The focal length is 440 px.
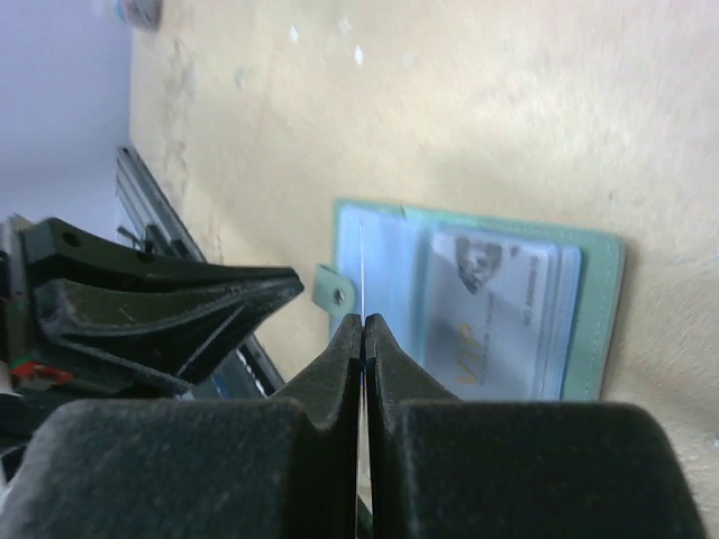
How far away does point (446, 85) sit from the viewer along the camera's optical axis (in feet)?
0.626

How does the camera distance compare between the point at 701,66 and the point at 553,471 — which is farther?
the point at 701,66

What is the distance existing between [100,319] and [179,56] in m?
0.377

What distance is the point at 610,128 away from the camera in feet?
0.466

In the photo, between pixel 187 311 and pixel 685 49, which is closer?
pixel 685 49

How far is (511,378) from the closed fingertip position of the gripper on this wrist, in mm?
63

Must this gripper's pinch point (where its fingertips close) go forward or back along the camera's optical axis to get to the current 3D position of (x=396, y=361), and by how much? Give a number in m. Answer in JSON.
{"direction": "back", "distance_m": 0.050}

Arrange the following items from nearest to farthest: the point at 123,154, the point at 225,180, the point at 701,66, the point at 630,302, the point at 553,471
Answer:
the point at 553,471, the point at 701,66, the point at 630,302, the point at 225,180, the point at 123,154

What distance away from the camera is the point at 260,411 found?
1.34 inches

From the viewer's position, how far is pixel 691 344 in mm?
131

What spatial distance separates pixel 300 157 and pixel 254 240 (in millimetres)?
92

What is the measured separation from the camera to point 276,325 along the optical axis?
0.336m

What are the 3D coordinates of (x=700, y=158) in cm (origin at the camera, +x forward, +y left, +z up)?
(12.5, -9.6, 3.3)

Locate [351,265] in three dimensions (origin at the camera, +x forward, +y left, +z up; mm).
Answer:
(250, 9, 6)

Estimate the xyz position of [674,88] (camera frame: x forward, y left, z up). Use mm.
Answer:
(128, -90, 55)

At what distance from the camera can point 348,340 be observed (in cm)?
11.3

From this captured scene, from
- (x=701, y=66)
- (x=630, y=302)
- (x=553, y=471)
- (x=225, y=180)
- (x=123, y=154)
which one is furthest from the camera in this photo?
(x=123, y=154)

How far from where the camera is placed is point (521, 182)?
16.8 centimetres

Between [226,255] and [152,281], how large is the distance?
0.206m

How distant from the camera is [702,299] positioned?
5.02 inches

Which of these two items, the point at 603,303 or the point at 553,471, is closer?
the point at 553,471

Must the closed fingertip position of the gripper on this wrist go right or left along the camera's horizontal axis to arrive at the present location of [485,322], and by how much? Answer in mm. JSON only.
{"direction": "right", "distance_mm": 48}

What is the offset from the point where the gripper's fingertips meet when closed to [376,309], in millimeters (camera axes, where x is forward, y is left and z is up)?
(83, -6, -2)

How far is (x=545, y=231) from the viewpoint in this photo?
161 millimetres

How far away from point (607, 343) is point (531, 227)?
0.162 ft

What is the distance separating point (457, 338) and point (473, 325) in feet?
0.036
